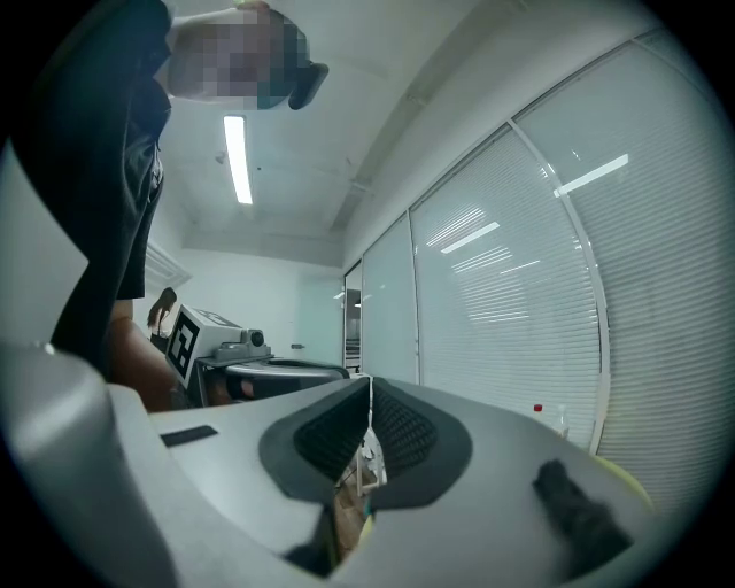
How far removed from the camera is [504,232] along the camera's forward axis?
30.42 inches

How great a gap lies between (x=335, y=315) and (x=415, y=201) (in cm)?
234.9

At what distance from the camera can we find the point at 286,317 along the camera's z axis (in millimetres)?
2810

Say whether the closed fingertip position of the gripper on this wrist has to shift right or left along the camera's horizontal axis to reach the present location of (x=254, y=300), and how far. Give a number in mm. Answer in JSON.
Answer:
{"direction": "left", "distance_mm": 1949}

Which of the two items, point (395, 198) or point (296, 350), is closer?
point (395, 198)

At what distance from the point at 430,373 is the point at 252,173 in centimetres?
339.1

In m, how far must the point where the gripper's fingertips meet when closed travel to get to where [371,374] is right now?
2.020

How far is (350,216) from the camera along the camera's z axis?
3.358 meters

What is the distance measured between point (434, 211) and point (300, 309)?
2.580 m

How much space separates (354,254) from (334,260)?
716 millimetres

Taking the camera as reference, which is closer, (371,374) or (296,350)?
(371,374)

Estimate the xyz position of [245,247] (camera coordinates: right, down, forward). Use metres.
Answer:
(-2.305, -0.830, 2.800)

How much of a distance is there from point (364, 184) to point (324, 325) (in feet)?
8.308

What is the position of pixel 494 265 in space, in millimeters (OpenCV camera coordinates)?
(696, -143, 827)

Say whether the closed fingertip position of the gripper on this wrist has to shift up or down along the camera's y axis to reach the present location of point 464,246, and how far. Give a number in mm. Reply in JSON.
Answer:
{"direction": "up", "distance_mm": 348}

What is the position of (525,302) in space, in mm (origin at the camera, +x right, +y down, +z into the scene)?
(748, 52, 657)

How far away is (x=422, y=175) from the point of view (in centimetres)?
141.3

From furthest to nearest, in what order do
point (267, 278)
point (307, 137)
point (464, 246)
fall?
point (267, 278)
point (307, 137)
point (464, 246)

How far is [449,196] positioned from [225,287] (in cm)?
343.9

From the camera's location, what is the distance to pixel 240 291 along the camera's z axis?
8.542ft

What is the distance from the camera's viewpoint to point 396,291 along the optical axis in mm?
1655

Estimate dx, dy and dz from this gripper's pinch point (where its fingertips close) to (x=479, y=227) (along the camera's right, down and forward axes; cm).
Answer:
(69.1, -44.6, 81.8)

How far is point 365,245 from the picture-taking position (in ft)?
8.076

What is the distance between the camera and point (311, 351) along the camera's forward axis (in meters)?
2.819

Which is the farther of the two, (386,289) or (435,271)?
(386,289)

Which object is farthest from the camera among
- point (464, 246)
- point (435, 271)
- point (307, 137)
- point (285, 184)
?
point (285, 184)

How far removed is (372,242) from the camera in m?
2.252
